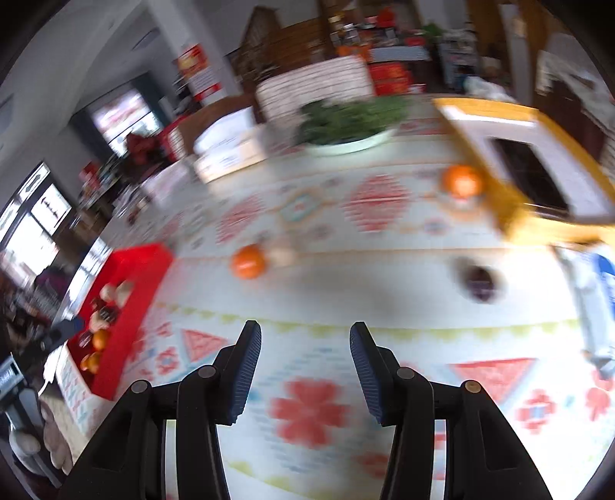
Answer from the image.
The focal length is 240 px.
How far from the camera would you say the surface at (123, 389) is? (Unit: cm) 19.9 cm
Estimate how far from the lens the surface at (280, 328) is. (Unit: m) 0.186 m
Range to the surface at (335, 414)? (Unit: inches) 5.2 in
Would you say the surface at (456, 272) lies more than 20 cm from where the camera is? no
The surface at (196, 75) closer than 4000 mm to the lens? yes
